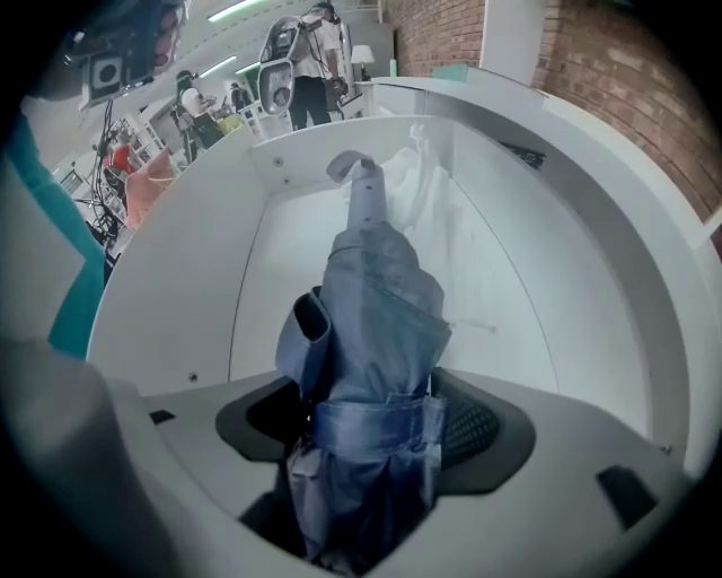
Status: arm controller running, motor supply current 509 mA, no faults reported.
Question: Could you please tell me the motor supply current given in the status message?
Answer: 509 mA.

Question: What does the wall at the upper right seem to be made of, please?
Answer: Brick.

Question: What's the camera's distance to point (x=274, y=250)?
Answer: roughly 18.9 cm

Question: Now determine: point (x=495, y=313) or point (x=241, y=243), which is farther from the camera?
Answer: point (x=241, y=243)

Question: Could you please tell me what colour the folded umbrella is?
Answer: The folded umbrella is blue.

Question: Assess if point (x=244, y=272) is at a larger distance from the camera than point (x=291, y=167).
Answer: nope

Question: How far does the camera sit from the spot at (x=282, y=261)?
Answer: roughly 18.0 cm

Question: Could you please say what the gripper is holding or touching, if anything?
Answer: A folded umbrella.

